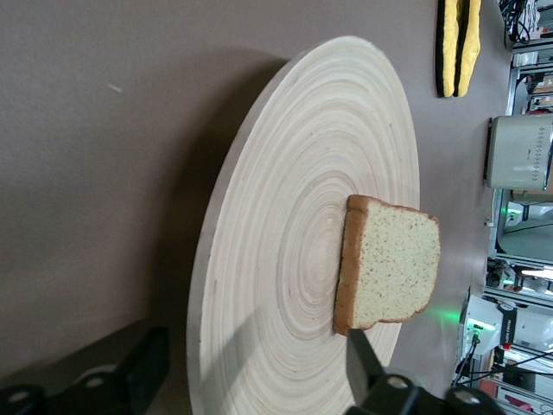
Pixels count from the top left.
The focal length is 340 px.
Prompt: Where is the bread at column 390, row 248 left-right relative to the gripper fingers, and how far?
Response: Approximately 110 mm right.

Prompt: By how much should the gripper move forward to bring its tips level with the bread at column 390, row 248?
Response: About 137 mm.

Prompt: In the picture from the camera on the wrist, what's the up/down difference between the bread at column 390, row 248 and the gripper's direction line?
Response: Target offset 17 mm up.

